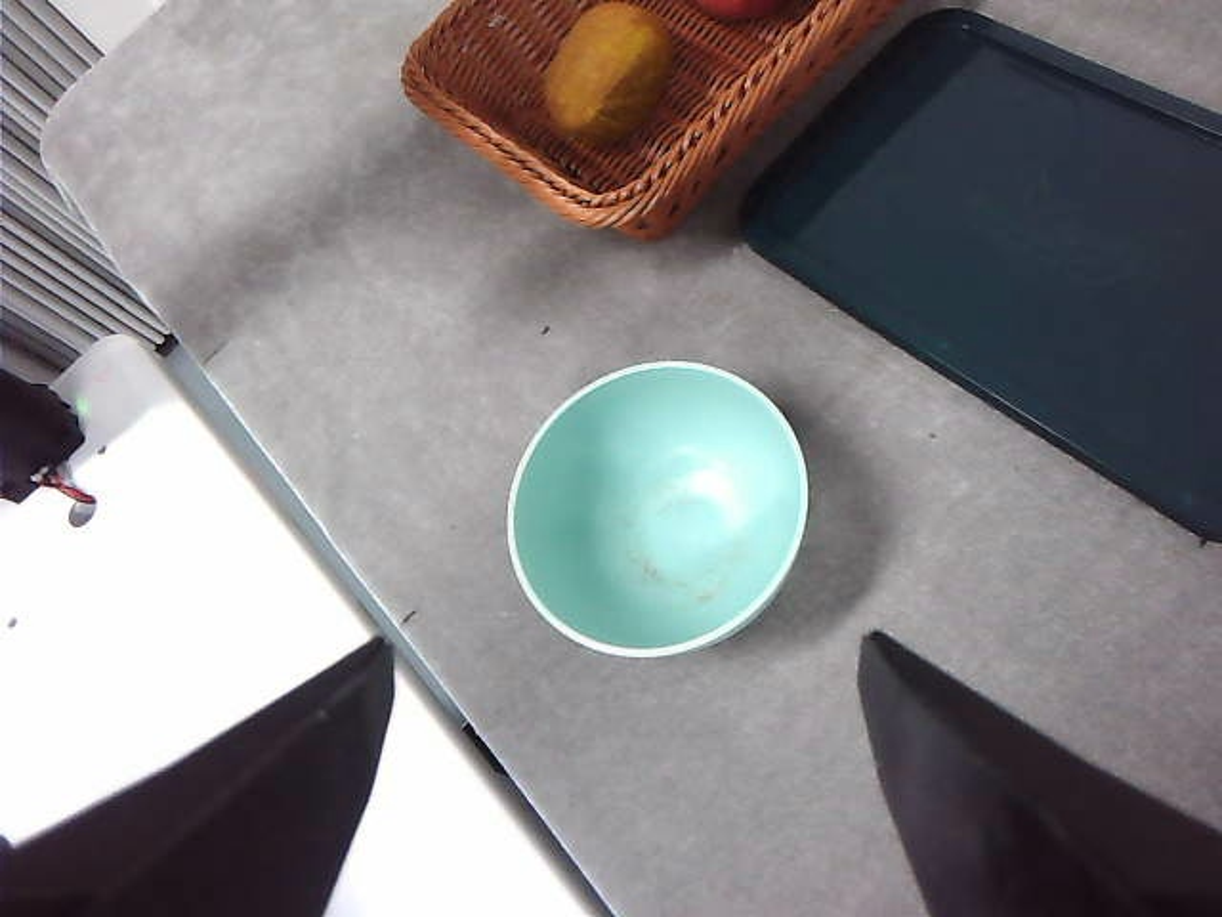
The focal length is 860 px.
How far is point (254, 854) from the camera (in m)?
0.086
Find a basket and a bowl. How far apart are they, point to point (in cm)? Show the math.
Basket: at (472, 71), depth ~ 48.4 cm
Bowl: at (659, 488), depth ~ 38.5 cm
Gap in the image plane ~ 25.1 cm
Depth gap = 48.4 - 38.5 = 9.9 cm
Distance = sqrt(gap in the image plane**2 + depth gap**2) = sqrt(25.1**2 + 9.9**2) = 27.0 cm
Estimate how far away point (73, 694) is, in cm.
44.3
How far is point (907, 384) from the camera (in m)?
0.376
